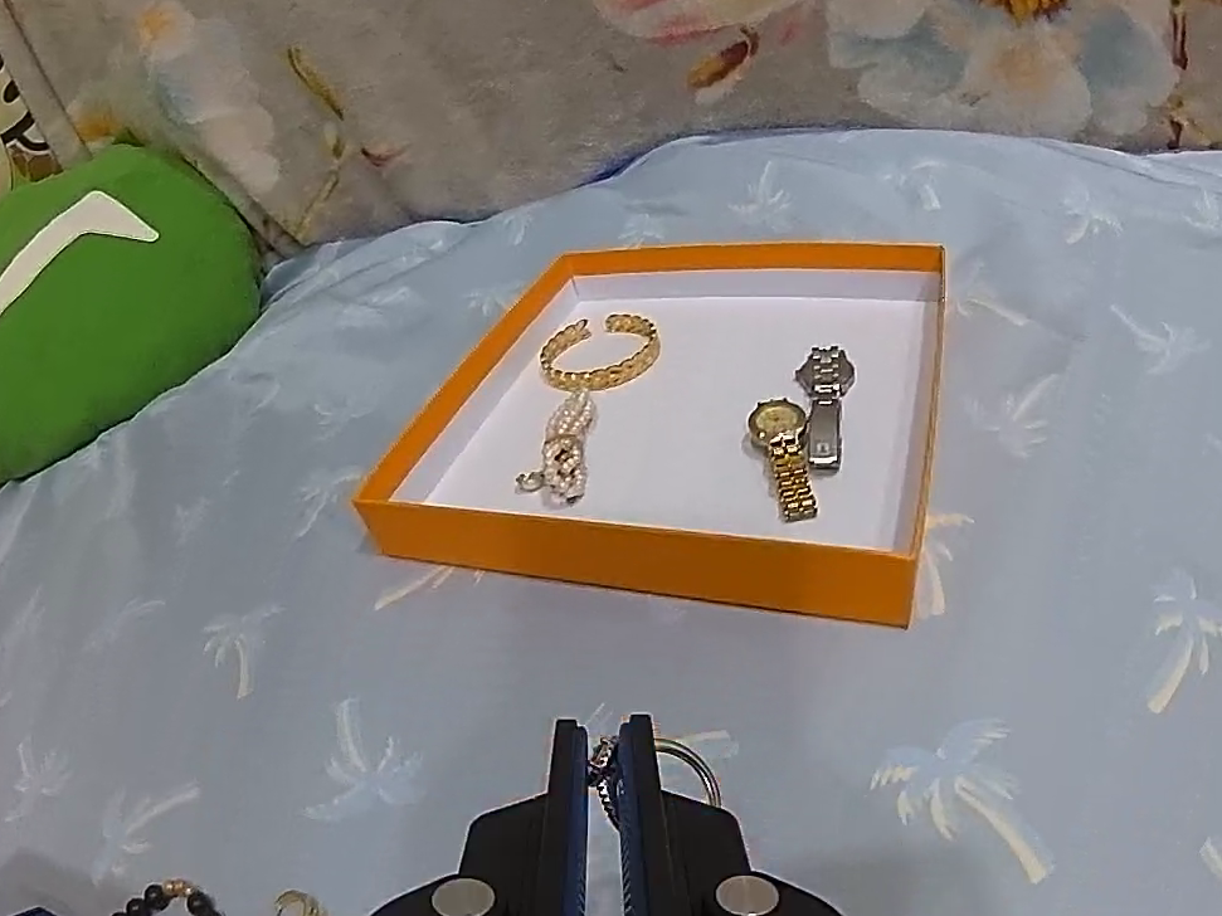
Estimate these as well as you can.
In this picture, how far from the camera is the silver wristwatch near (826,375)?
31.1 cm
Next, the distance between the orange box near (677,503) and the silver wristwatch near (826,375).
8.8 cm
